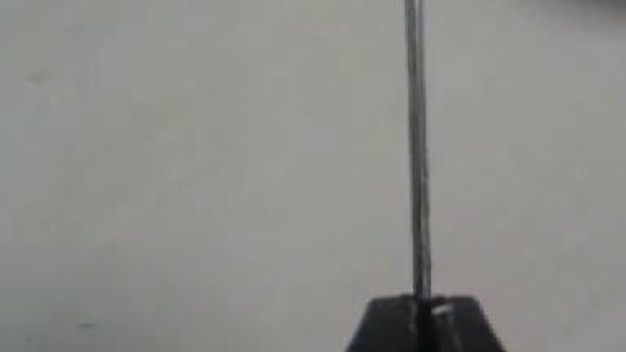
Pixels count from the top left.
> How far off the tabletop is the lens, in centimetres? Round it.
The camera is at 16 cm.
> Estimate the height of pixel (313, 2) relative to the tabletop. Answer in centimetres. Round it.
Its height is 0 cm.
